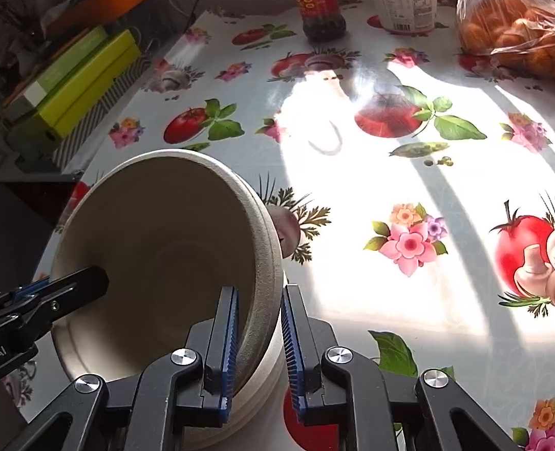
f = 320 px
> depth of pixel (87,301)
0.142 metres
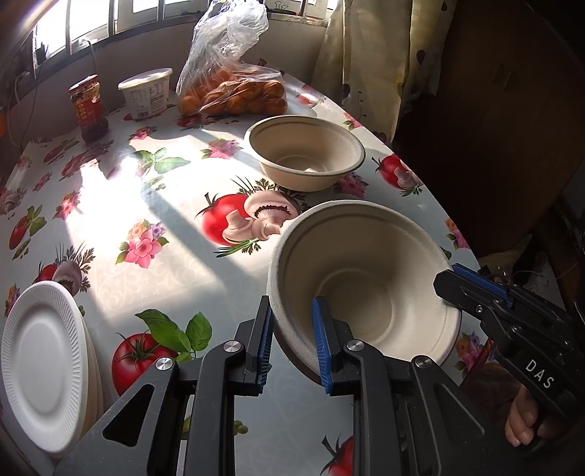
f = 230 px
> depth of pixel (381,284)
0.174 metres
